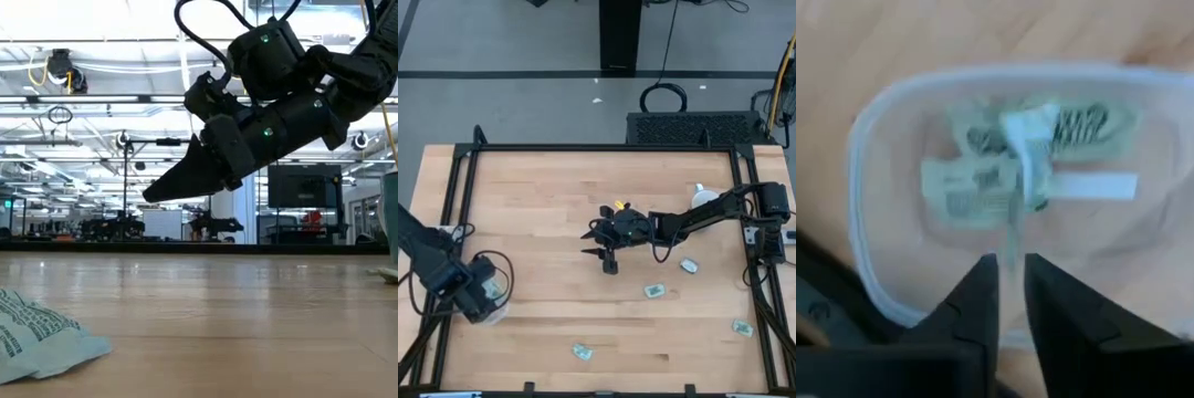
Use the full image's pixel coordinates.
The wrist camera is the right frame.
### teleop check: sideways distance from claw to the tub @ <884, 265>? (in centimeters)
Left: 5.7 centimeters

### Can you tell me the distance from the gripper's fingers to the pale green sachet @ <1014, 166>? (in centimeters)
4.9 centimeters

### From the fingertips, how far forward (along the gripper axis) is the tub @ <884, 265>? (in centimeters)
6.4 centimeters

